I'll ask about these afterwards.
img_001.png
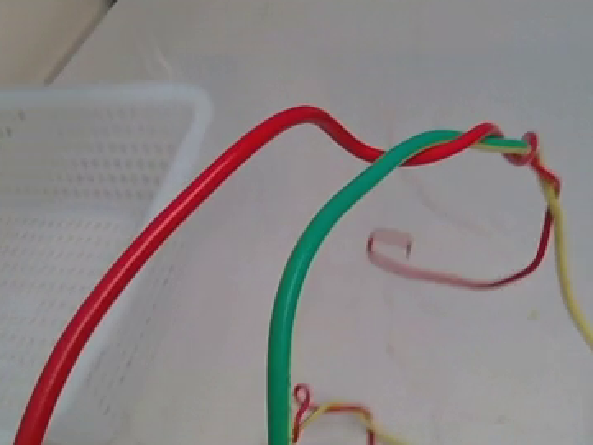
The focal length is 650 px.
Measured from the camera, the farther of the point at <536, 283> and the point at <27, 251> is the point at <27, 251>.
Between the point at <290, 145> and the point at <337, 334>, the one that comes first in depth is the point at <337, 334>.
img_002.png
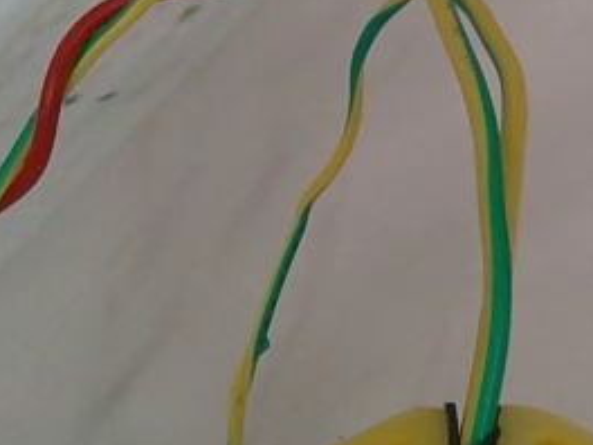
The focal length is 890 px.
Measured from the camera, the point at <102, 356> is 26.4 centimeters away.
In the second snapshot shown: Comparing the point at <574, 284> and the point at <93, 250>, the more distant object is the point at <93, 250>.
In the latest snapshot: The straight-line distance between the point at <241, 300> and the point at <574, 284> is 9.0 centimeters.
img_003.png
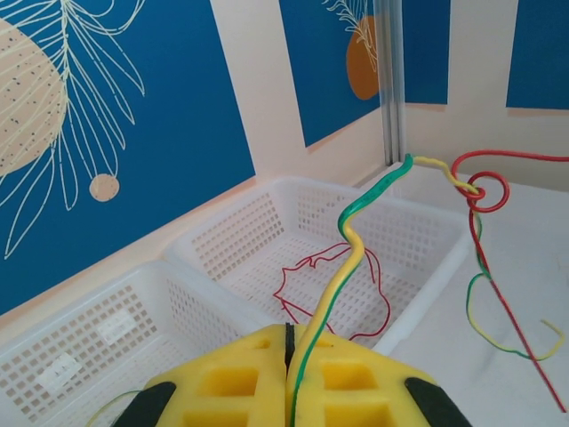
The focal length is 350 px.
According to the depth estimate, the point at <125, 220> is 47.1 centimeters from the camera.
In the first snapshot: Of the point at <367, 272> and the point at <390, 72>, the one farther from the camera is the point at <390, 72>.
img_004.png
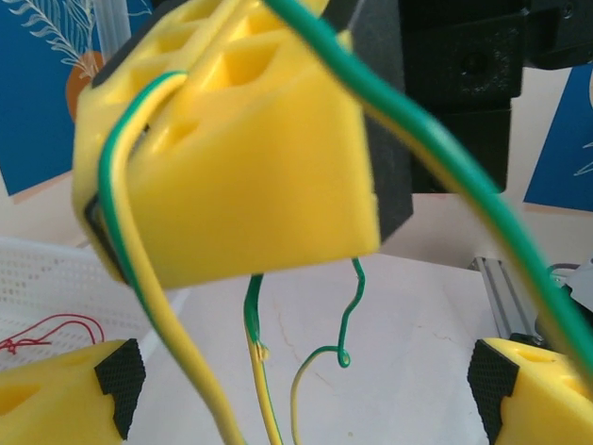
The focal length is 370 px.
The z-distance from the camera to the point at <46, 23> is 56.4 centimeters.
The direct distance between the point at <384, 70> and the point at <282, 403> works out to 42.3 centimeters.
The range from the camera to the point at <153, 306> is 4.7 centimeters.
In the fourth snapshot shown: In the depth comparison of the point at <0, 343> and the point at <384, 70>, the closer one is the point at <384, 70>.
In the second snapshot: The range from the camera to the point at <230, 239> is 25.0 centimeters.
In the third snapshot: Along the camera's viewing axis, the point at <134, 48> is 42.5 centimeters out.
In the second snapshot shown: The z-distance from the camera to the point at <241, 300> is 24.5 centimeters.
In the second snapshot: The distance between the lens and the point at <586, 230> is 20.2 centimeters.
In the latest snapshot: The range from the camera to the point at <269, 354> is 46.9 centimeters.
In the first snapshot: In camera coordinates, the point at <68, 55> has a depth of 76.6 centimeters.
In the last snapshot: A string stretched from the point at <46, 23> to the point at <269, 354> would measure 59.8 centimeters.
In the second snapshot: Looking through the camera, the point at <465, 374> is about 21.2 centimeters away.
